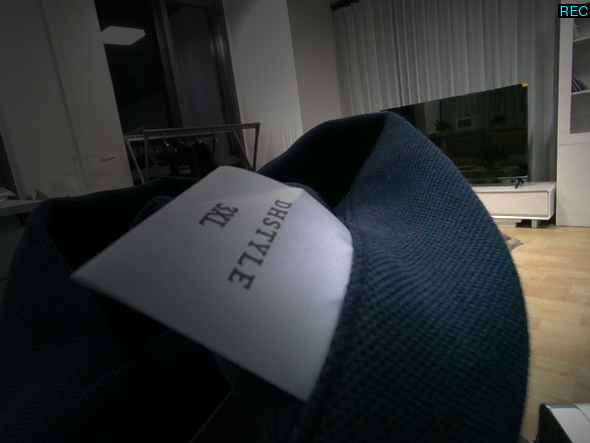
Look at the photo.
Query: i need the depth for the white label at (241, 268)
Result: 0.067 metres or so.
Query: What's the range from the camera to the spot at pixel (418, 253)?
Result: 0.070 metres, roughly.
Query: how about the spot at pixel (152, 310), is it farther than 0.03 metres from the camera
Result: yes
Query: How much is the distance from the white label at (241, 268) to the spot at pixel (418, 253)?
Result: Roughly 0.033 metres in a straight line.
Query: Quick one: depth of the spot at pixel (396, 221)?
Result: Maybe 0.074 metres.
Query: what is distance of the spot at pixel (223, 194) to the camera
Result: About 0.077 metres.
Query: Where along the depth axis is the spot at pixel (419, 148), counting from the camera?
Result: I'd say 0.081 metres.
